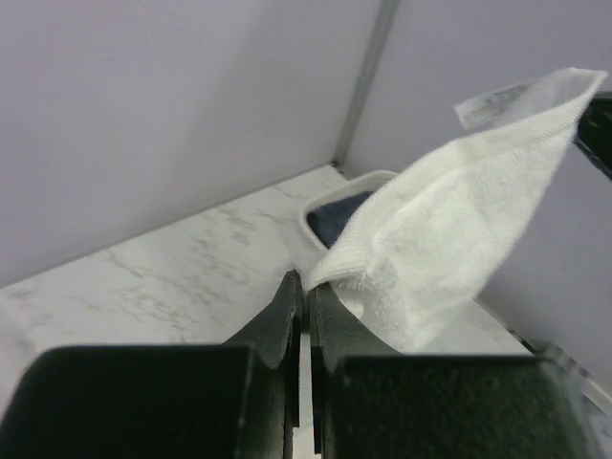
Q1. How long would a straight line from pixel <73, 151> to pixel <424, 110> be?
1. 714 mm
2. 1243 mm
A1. 1

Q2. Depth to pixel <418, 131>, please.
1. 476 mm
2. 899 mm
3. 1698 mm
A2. 2

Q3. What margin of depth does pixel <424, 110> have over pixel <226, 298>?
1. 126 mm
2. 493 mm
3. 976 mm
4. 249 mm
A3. 1

